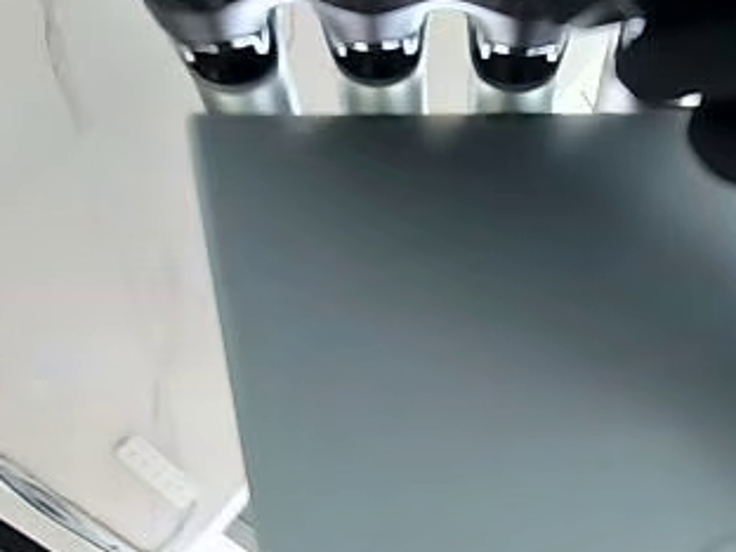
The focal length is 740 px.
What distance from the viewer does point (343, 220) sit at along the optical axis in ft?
0.311

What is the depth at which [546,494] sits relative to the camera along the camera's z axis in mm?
82

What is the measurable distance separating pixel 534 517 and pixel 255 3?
0.221 ft

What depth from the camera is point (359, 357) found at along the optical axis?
8.7cm

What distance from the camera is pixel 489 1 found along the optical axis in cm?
8.0

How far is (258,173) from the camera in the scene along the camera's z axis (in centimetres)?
9.8

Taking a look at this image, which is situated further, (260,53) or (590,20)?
(260,53)

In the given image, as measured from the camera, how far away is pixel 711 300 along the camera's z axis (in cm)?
9.0

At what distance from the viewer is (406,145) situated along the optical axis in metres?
0.101

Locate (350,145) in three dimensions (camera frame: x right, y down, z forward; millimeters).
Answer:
(-2, -17, 101)

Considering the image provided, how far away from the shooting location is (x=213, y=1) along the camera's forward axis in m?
0.093

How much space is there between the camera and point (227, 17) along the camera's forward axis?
97 millimetres

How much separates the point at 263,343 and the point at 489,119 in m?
0.044

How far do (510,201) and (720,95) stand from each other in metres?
0.039

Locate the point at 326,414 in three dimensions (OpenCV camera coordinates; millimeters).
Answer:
(-5, 16, 85)

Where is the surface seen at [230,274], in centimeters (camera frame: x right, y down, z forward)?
(-1.6, 0.0, 9.1)

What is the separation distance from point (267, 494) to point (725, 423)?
0.056 m

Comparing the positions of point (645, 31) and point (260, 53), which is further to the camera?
point (260, 53)

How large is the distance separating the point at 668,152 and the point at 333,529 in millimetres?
67

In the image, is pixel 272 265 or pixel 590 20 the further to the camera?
pixel 272 265
